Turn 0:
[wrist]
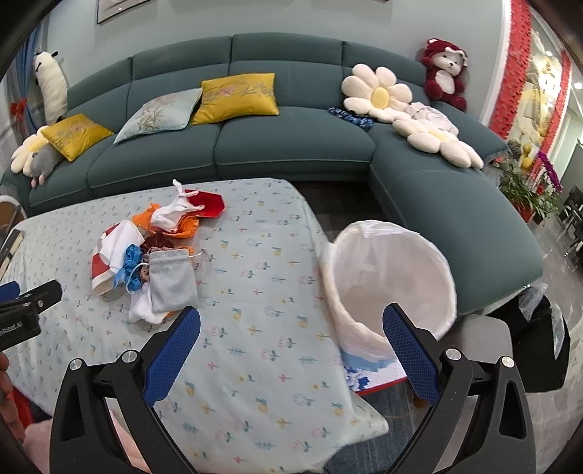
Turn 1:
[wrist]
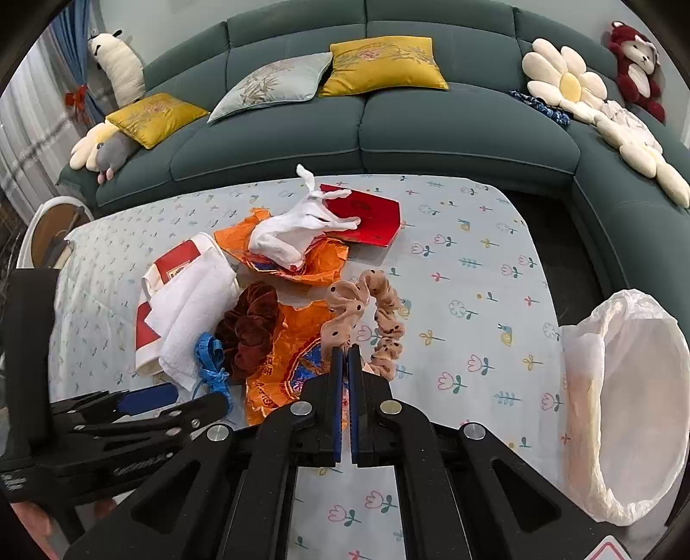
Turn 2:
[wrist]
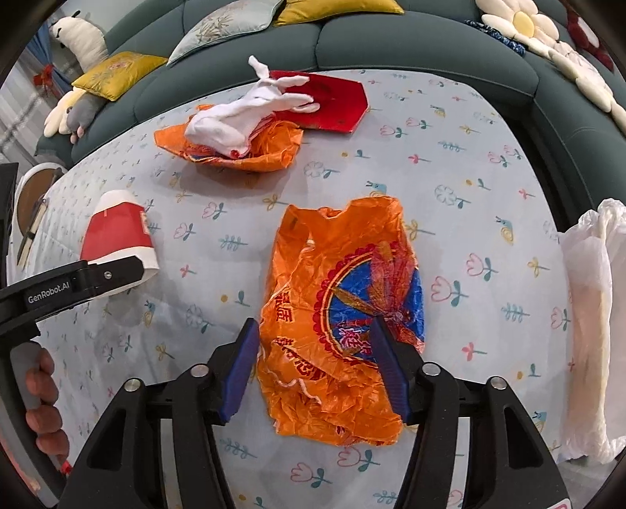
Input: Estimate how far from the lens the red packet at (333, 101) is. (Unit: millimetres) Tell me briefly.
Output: Roughly 174 millimetres.
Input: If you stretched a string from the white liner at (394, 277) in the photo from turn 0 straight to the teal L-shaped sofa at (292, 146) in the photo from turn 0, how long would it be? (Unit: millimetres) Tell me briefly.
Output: About 648 millimetres.
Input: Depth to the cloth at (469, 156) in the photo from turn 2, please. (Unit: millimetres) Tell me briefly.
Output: It's roughly 156 millimetres from the lens.
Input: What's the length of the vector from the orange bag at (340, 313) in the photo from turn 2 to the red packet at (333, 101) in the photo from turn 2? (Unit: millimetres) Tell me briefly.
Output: ~171 millimetres
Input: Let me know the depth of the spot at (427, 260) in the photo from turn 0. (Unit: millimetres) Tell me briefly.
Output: Maybe 396 millimetres.
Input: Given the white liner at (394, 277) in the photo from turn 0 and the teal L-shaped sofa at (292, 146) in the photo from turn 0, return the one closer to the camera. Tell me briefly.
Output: The white liner, I think.
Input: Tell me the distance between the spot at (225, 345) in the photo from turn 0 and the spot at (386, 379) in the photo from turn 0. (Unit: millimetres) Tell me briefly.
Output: Roughly 416 millimetres.
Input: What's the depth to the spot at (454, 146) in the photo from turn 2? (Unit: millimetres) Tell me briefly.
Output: It's about 162 millimetres away.
